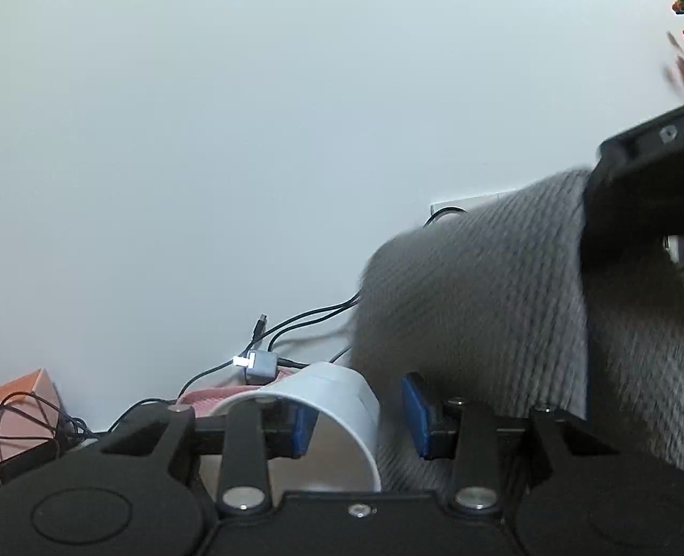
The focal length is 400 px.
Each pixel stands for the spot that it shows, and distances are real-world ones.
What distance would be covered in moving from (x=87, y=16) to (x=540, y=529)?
24.43 inches

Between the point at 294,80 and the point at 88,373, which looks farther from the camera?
the point at 88,373

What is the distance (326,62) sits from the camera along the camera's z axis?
0.39 metres

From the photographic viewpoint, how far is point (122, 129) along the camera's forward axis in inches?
15.82

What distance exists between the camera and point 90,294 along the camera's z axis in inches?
17.50

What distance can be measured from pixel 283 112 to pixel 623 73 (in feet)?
1.48

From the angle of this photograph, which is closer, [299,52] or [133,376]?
[299,52]

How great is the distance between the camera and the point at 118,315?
17.80 inches

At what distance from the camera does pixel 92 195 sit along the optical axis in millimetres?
417

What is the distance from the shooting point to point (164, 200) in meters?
0.42

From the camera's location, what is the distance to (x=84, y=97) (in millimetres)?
388

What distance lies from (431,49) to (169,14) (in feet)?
1.04

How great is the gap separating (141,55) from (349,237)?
0.34 meters

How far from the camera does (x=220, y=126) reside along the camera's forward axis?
1.336 feet

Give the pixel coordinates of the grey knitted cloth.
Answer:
(493, 313)

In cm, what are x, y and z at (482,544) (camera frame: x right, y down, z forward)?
(2.1, 4.0, 4.7)

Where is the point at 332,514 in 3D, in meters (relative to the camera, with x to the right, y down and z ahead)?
(-0.002, 0.038, 0.057)
